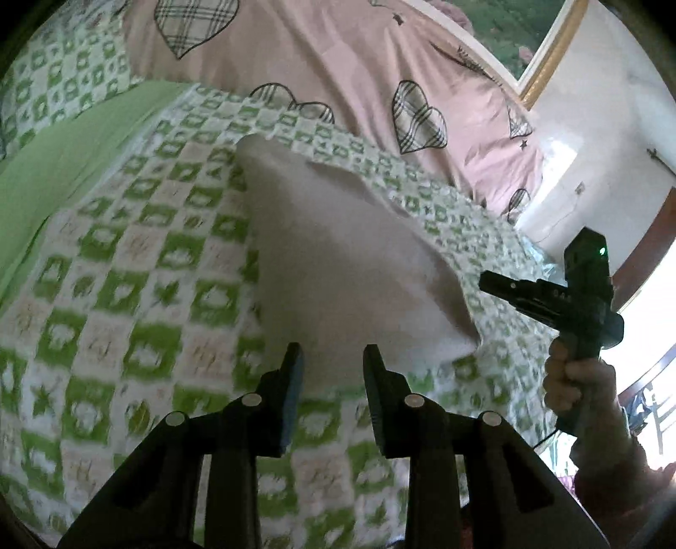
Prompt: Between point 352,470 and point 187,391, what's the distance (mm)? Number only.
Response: 132

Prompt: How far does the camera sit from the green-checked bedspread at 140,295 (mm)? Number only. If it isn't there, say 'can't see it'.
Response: 167

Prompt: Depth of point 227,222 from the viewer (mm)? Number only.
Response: 265

